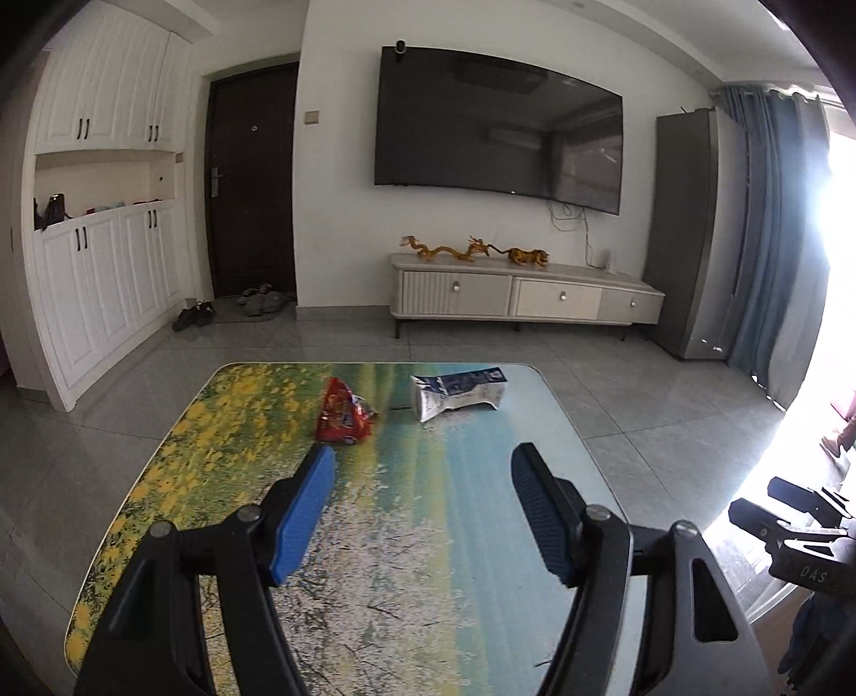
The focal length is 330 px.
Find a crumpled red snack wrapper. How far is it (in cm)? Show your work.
Pixel: (344, 412)
Edges: (320, 408), (370, 418)
Apparent size = √((370 - 320)² + (418 - 408)²) = 51 px
Actual size ≈ 6.2 cm
Distance from the camera = focal length · actual size / apparent size = 330 · 6.2 / 51 = 40.1 cm
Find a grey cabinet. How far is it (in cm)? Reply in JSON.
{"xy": [690, 229], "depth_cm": 145.0}
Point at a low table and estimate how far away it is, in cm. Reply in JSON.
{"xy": [374, 535], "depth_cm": 27.4}
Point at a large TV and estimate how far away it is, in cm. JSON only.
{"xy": [497, 123], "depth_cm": 145.5}
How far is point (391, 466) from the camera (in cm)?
35.6
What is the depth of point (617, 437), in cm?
107.5
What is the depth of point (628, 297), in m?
1.765
